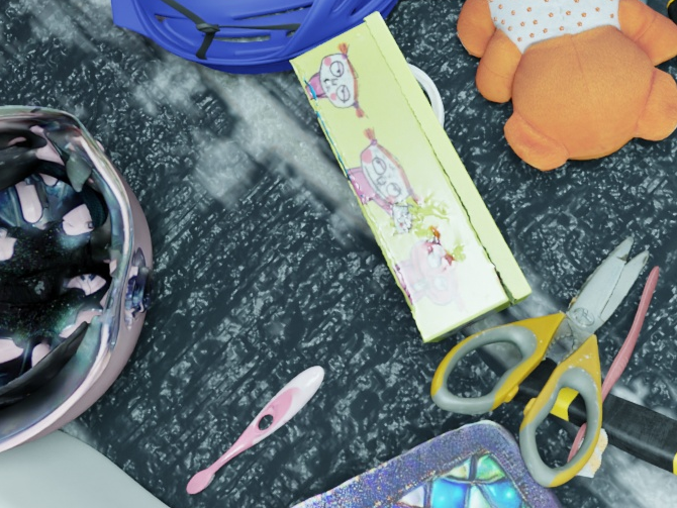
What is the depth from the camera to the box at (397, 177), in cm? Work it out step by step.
Edge pixels: (336, 35), (478, 319)
Physical size parallel to the image plane ~ 22.8 cm
Apparent size = sqrt((478 - 336)**2 + (319 - 35)**2) = 318 px
Focal length ~ 930 px
Depth = focal length * physical size / apparent size = 930 * 22.8 / 318 = 66.7 cm
